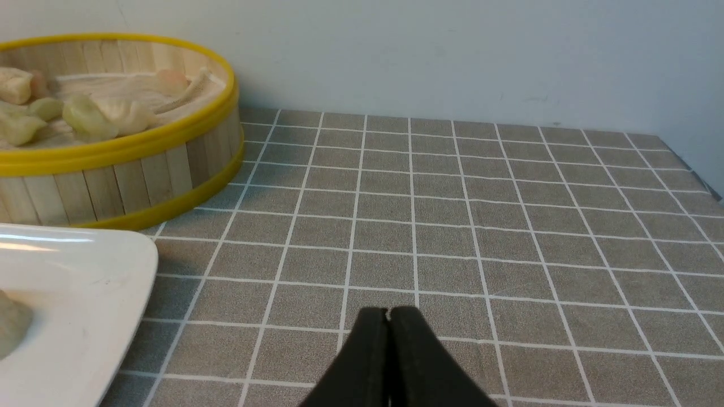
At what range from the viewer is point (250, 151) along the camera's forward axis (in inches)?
19.33

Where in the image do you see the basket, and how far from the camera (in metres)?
(112, 164), 0.349 metres

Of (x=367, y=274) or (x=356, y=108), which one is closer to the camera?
(x=367, y=274)

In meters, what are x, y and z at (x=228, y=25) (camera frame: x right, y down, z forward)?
(-0.137, -0.187, 0.528)

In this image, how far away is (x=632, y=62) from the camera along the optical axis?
0.53 m

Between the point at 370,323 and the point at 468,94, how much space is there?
504 millimetres

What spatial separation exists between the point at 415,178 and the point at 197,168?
18.9 cm

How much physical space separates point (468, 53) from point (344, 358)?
504mm

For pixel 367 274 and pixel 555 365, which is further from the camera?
pixel 367 274

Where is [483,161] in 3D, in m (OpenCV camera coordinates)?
(0.117, -0.045, 0.496)

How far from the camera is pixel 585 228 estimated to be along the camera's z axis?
1.370 feet

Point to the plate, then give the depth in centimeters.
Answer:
[73, 282], 32.4 centimeters

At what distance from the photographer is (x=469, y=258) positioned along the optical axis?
0.38 m

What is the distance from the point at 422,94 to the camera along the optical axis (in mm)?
566

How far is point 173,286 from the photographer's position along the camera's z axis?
340 mm

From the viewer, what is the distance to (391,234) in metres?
0.40

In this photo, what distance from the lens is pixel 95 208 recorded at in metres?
0.36

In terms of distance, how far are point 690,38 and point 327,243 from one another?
0.43m

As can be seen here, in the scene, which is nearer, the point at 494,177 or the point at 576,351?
the point at 576,351
